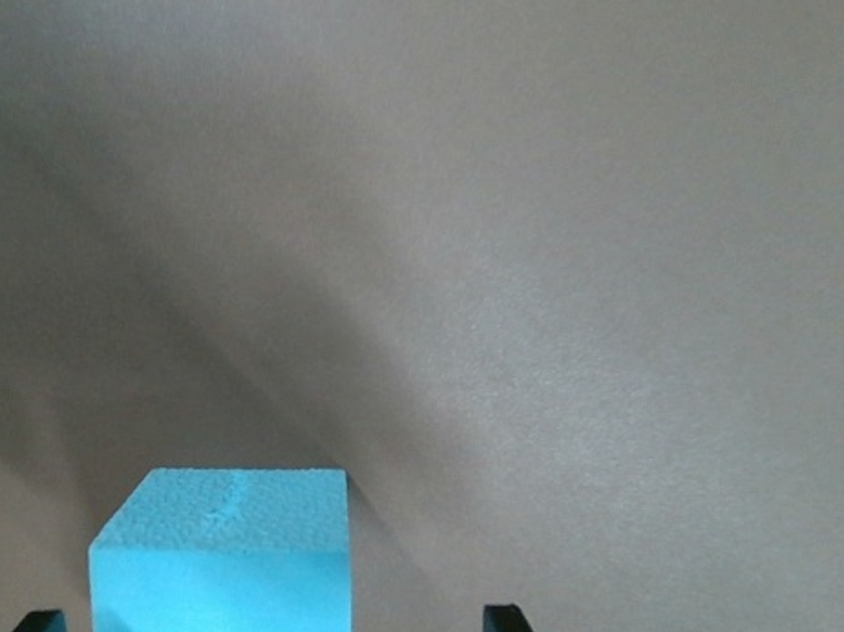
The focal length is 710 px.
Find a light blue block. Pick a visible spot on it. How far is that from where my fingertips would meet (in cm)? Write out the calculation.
Where the fingertips would meet: pixel (277, 616), depth: about 16.4 cm
Light blue block: pixel (220, 570), depth: about 15.7 cm
Forward = object depth - fingertip depth = 15.7 - 16.4 = -0.7 cm
Right of the fingertips: about -1.2 cm
Down from the fingertips: about -1.3 cm
Straight-line distance = sqrt(forward^2 + right^2 + down^2) = sqrt((-0.7)^2 + (-1.2)^2 + (-1.3)^2) = 1.9 cm
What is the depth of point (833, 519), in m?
0.211
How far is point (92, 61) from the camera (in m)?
0.195
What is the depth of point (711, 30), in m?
0.190
